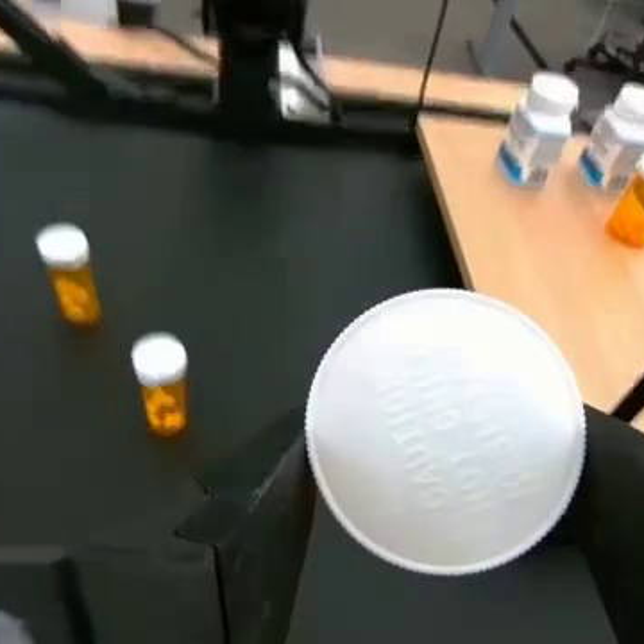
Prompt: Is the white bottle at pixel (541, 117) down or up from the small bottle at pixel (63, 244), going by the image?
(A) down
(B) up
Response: B

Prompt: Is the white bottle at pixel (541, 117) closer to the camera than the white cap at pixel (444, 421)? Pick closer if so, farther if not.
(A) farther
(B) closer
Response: A

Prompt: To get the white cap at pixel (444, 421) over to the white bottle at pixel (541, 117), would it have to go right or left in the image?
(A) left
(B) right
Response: B

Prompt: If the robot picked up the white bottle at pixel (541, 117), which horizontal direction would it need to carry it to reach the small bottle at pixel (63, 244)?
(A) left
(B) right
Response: A

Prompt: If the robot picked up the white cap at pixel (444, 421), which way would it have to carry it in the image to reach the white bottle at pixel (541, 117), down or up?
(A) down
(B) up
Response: B

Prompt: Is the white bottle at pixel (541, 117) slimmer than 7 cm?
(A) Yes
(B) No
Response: A

